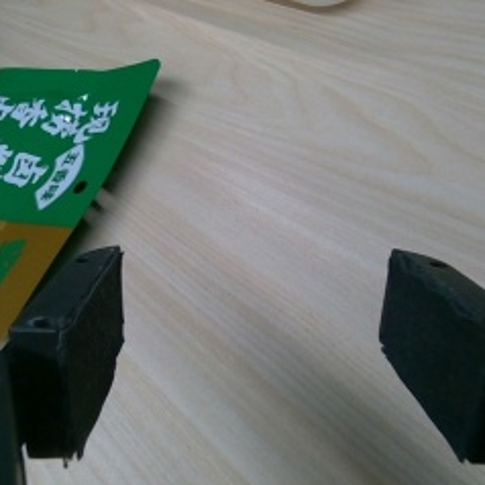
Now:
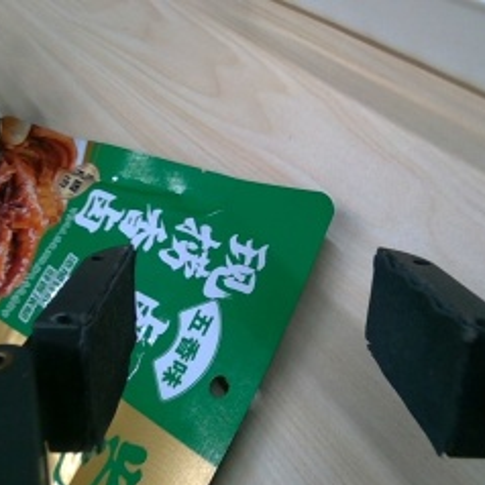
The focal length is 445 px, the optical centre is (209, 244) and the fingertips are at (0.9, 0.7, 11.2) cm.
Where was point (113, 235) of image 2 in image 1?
[6, 121]
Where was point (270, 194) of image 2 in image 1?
[122, 73]
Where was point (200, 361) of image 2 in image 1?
[68, 180]
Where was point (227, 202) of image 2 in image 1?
[93, 86]
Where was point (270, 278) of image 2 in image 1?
[118, 118]
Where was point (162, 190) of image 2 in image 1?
[44, 88]
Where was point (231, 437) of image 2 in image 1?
[83, 212]
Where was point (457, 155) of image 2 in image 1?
[252, 36]
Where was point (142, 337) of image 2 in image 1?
[27, 182]
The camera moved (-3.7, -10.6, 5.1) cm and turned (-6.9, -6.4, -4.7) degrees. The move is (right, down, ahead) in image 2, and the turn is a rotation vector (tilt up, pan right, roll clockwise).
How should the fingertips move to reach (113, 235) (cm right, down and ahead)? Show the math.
Match in image 1: (6, 121)
Lens distortion: small
Corrected for the turn = (6, 121) rotated by (6.9, 6.4, 4.7) degrees = (69, 53)
Shift in y = 53 - 235 = -182 px
Pixels from centre = 53 - 244 = -191 px
Depth = (focal length · move down - pixels from centre · move ahead) / shift = (445 · (-10.6) - (-191) · 5.1) / (-182) = (-4717 - (-974.1)) / (-182) = -3742.9 / (-182) = 20.6 cm
Right of the camera = (x - centre x) · depth / focal length = (113 - 209) · 20.6 / 445 = -4.4 cm
Down from the camera = (y - centre y) · depth / focal length = (235 - 244) · 20.6 / 445 = -0.4 cm
Offset = (right, down, depth) - fingertips = (-4.4, -0.4, 20.6) - (0.9, 0.7, 11.2) = (-5.3, -1.1, 9.4) cm
Would the fingertips close on that exact spot? no
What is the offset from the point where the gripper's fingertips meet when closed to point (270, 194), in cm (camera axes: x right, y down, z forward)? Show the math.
Match in image 1: (122, 73)
Lens distortion: small
Corrected for the turn = (122, 73) rotated by (6.9, 6.4, 4.7) degrees = (186, 6)
Shift in y = 6 - 194 = -188 px
Pixels from centre = 6 - 244 = -238 px
Depth = (focal length · move down - pixels from centre · move ahead) / shift = (445 · (-10.6) - (-238) · 5.1) / (-188) = (-4717 - (-1213.8)) / (-188) = -3503.2 / (-188) = 18.6 cm
Right of the camera = (x - centre x) · depth / focal length = (270 - 209) · 18.6 / 445 = 2.5 cm
Down from the camera = (y - centre y) · depth / focal length = (194 - 244) · 18.6 / 445 = -2.1 cm
Offset = (right, down, depth) - fingertips = (2.5, -2.1, 18.6) - (0.9, 0.7, 11.2) = (1.6, -2.8, 7.4) cm
Would the fingertips close on that exact spot? no
